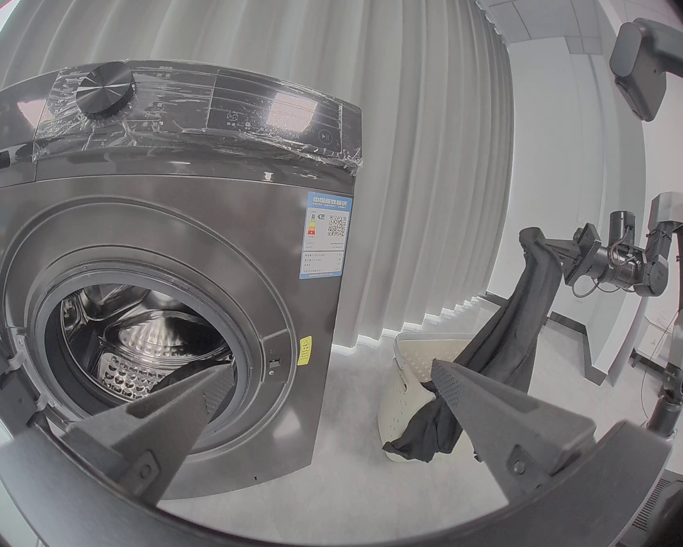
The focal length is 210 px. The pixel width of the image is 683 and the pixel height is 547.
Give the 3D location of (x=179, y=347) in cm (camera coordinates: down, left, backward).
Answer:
(22.6, 47.1, -51.0)

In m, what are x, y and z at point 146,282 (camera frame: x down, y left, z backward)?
(0.013, 0.202, -0.171)

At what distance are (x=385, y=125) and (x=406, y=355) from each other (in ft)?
2.809

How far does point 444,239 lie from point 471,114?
860mm

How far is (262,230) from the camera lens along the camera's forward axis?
22.1cm

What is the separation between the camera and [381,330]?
113.2cm

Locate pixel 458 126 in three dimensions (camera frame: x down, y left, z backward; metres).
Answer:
(-0.830, -0.692, -0.978)

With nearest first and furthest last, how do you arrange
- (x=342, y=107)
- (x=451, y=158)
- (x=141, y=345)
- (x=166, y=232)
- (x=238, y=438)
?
(x=166, y=232) → (x=342, y=107) → (x=238, y=438) → (x=141, y=345) → (x=451, y=158)

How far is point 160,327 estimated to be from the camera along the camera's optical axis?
1.503 ft

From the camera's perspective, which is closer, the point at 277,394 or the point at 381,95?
the point at 277,394

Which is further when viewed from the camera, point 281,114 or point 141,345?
point 141,345

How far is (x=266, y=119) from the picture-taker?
0.576ft

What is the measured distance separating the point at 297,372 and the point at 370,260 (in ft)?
2.154

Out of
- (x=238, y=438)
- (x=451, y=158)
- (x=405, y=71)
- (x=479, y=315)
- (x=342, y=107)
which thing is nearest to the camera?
(x=342, y=107)

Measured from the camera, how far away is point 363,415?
70.1 centimetres

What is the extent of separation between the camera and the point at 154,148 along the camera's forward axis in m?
0.129

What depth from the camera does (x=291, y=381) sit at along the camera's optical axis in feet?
1.068

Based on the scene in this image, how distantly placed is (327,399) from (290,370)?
1.792 ft

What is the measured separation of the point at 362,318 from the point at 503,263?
1777 mm

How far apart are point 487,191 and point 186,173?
1889 mm

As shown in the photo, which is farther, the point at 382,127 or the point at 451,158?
the point at 451,158

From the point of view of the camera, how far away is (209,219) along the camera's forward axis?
0.186 m

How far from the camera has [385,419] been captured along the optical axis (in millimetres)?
601
